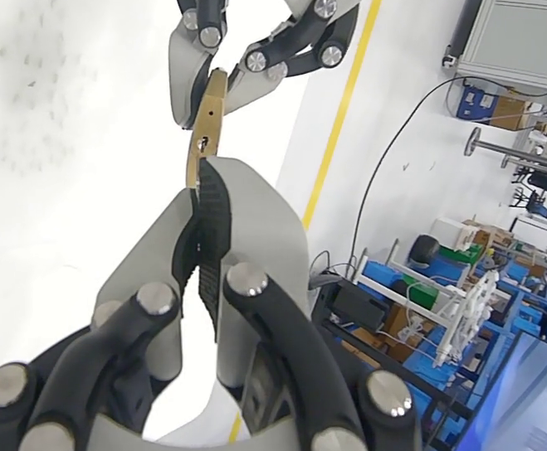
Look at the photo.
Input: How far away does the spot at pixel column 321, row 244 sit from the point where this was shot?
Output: Approx. 263.8 cm
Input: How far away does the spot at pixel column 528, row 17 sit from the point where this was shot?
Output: Approx. 272.1 cm
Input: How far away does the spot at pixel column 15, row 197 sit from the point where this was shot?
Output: Approx. 28.1 cm
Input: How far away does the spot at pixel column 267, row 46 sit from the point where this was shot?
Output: Approx. 16.0 cm
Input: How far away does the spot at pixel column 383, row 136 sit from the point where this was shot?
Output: Approx. 267.9 cm
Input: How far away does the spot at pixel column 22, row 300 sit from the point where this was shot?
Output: Approx. 33.1 cm
